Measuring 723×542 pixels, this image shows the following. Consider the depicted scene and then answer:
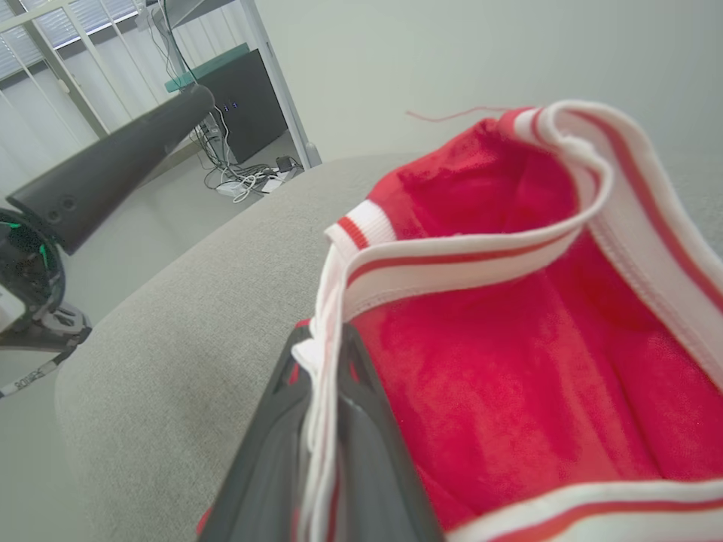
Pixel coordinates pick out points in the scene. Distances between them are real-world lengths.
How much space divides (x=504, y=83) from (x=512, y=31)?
7.7 cm

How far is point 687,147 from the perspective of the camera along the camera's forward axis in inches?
22.37

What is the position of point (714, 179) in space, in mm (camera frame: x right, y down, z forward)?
(238, -62, 276)

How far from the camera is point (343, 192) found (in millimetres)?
448

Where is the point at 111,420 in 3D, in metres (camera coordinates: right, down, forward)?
(-0.197, 0.117, 0.262)

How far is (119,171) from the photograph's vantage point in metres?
0.124

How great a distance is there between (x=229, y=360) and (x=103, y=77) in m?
2.418

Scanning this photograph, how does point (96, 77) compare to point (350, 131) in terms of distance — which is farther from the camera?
point (96, 77)

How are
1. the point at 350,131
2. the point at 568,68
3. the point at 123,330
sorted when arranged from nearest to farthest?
the point at 123,330 < the point at 568,68 < the point at 350,131

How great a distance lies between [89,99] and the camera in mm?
1914

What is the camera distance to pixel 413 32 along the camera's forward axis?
2.382 feet

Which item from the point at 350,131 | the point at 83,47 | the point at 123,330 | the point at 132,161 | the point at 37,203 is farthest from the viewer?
the point at 83,47

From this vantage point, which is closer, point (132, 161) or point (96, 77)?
point (132, 161)

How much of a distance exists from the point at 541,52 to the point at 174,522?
74.2 cm

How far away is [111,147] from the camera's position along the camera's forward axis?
0.124 m

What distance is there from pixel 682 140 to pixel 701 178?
0.376 m

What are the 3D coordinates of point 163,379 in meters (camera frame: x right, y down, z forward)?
(-0.160, 0.087, 0.277)

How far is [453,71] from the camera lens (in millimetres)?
722

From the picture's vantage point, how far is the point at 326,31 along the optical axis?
0.844 m

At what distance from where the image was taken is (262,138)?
2026 millimetres

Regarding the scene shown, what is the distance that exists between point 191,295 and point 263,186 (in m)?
1.351

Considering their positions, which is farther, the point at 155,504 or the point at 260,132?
the point at 260,132

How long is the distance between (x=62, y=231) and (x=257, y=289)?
22.3 cm
